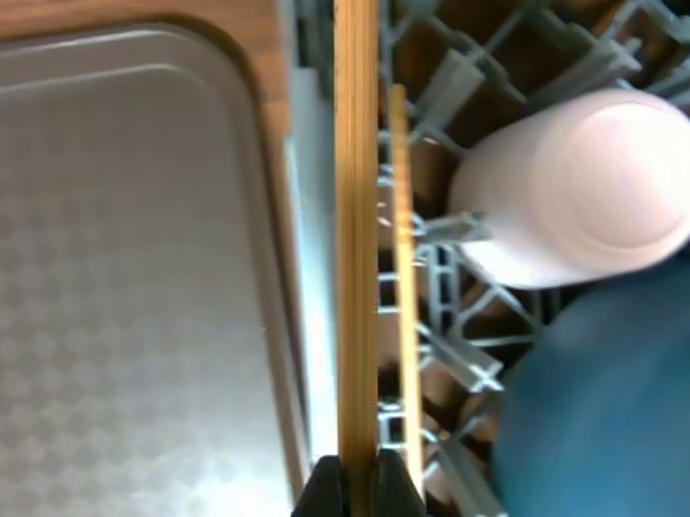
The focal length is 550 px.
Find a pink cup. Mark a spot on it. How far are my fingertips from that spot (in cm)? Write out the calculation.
Where the fingertips would meet: pixel (339, 500), depth ~ 9.5 cm
Pink cup: pixel (581, 160), depth ~ 16.6 cm
Forward = object depth - fingertip depth = 16.6 - 9.5 = 7.1 cm
Right of the fingertips ~ 7.4 cm
Down from the fingertips ~ -7.7 cm
Distance = sqrt(forward**2 + right**2 + down**2) = sqrt(7.1**2 + 7.4**2 + (-7.7)**2) = 12.8 cm
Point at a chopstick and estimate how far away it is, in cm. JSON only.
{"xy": [355, 219], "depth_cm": 8.8}
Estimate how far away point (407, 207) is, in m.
0.253
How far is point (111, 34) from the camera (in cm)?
26.2
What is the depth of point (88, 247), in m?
0.271
